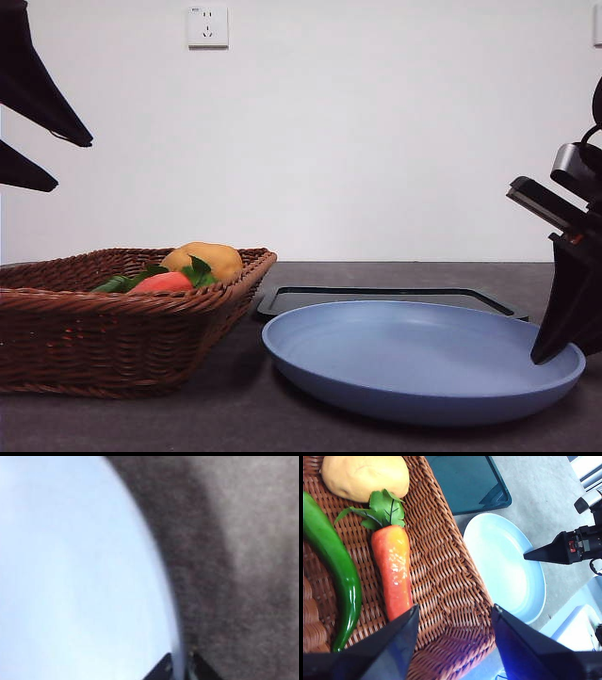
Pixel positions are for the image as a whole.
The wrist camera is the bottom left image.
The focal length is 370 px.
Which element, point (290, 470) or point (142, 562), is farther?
point (142, 562)

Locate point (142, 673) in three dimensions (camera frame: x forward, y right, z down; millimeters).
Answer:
(145, -3, 41)

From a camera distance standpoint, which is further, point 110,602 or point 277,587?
point 110,602

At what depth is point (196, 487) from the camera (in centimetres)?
13.5

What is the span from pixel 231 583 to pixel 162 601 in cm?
2.5

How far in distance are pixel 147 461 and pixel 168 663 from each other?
7.8 centimetres

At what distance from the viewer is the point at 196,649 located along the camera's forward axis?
13.8 centimetres

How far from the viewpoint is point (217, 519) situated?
13.1 centimetres

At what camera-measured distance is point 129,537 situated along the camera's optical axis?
145mm

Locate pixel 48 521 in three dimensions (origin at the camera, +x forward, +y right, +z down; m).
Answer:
(0.168, -0.043, -0.020)

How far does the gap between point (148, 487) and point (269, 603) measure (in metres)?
0.06

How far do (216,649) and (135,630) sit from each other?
1.29 inches

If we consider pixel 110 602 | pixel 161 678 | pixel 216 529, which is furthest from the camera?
pixel 110 602

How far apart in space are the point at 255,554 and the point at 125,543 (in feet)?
0.17

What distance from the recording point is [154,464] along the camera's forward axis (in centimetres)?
14.6

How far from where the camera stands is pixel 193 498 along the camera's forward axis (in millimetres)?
136

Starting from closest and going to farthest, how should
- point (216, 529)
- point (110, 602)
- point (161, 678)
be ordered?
1. point (161, 678)
2. point (216, 529)
3. point (110, 602)

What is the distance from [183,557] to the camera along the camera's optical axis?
140mm

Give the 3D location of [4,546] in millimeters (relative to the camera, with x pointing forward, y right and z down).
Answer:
(184, -67, -9)

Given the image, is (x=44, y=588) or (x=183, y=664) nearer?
(x=183, y=664)

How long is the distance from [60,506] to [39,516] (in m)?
0.01

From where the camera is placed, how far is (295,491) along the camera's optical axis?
0.12 m

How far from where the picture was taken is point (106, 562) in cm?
15.2
